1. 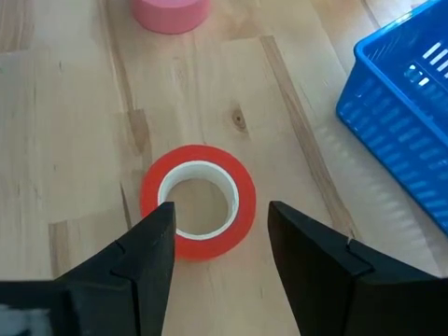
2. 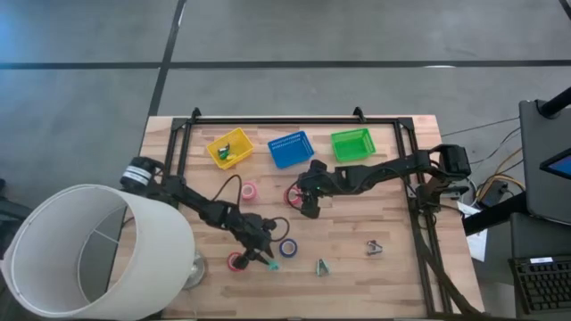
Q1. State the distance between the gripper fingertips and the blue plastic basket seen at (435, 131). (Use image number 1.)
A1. 11.9 centimetres from the fingertips.

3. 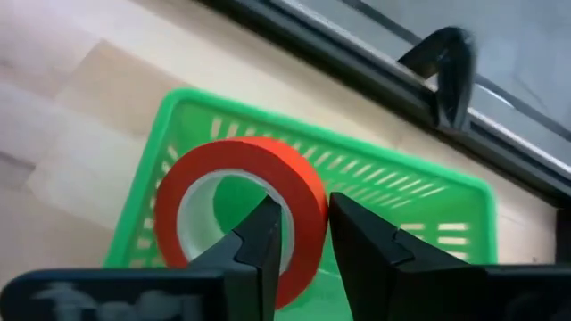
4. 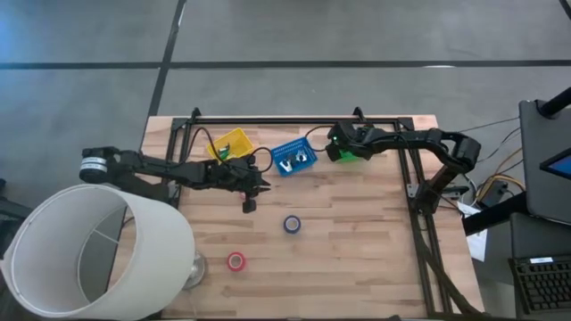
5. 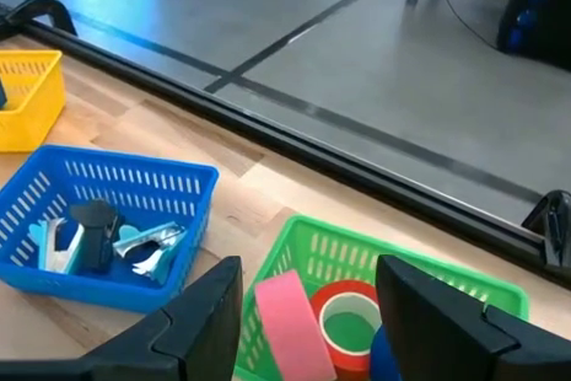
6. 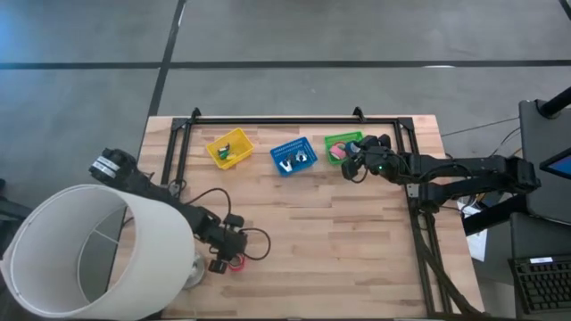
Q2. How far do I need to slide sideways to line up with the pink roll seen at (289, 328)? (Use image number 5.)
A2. Probably 0.6 centimetres left.

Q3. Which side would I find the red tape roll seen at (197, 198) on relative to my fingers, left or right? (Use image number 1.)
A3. Left for the red tape roll seen at (197, 198).

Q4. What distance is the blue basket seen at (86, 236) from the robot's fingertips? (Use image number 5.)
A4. It measures 24.2 centimetres.

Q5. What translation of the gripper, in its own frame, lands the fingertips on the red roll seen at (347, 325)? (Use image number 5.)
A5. Shift 3.4 centimetres right, 11.1 centimetres down and 12.9 centimetres forward.

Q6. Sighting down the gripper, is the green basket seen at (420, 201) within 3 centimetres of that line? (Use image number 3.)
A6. No

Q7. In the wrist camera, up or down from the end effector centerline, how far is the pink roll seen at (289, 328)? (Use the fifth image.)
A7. The pink roll seen at (289, 328) is 6.4 centimetres down.

